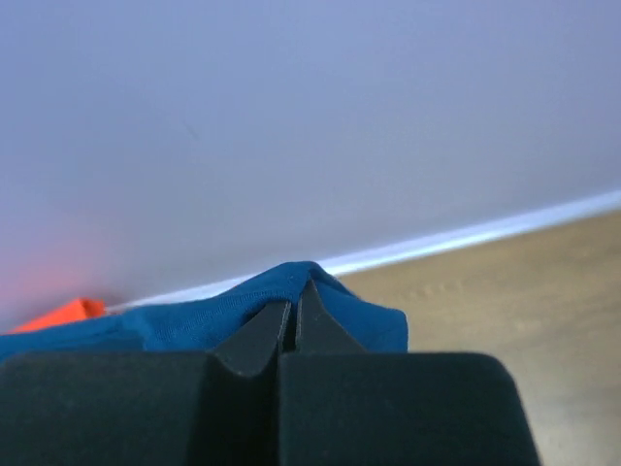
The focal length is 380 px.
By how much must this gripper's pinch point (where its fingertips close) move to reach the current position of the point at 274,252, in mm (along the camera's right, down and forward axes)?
(-55, 8, 451)

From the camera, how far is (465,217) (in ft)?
1.834

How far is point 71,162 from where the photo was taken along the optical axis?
0.399 m

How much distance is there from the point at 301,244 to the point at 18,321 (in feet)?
2.012

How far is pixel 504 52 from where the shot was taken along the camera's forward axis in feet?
1.091

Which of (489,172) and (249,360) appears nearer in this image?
(249,360)

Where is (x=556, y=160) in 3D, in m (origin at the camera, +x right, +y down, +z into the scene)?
(0.301, -0.092, 0.467)

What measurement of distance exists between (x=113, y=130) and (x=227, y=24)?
161 millimetres

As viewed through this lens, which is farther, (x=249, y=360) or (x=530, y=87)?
(x=530, y=87)

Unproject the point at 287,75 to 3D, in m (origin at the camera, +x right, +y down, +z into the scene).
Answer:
(-0.022, -0.140, 0.334)

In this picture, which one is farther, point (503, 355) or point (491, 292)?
point (491, 292)

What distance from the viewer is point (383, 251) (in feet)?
1.992

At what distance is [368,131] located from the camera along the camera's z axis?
1.309 ft

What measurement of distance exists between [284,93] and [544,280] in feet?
1.395

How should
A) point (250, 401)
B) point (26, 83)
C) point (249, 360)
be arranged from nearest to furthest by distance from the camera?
point (250, 401) → point (249, 360) → point (26, 83)

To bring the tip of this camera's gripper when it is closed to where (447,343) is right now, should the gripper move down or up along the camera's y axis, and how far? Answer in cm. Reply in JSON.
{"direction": "down", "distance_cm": 12.8}

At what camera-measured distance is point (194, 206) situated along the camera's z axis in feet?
1.580

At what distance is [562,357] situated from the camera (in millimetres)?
466

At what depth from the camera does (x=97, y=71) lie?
31.5cm

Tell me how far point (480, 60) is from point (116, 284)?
2.057 feet

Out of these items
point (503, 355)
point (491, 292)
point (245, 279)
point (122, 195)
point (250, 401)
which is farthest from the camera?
point (245, 279)

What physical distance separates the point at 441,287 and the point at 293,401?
0.561 metres

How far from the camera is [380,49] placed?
0.320m

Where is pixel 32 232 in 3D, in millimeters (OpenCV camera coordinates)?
(-371, -3, 498)

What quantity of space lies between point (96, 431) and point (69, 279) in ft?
2.310

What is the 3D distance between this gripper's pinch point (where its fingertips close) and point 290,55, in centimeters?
24.0

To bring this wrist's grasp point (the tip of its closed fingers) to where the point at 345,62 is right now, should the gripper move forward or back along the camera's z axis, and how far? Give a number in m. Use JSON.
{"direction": "forward", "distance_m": 0.178}
